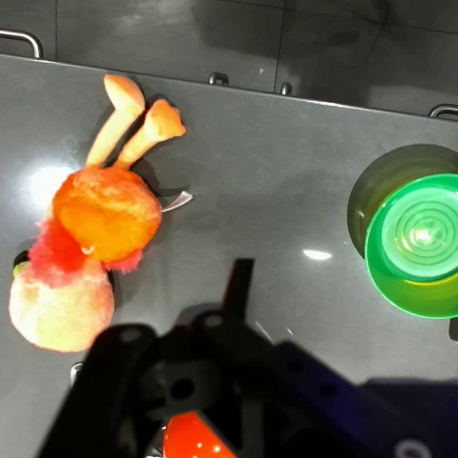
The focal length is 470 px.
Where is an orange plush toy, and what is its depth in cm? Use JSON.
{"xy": [103, 220], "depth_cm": 35.3}
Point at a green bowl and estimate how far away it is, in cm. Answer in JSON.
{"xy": [442, 236], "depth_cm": 41.1}
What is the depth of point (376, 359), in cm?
45.5
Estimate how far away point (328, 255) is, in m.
0.429
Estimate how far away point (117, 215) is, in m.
0.355
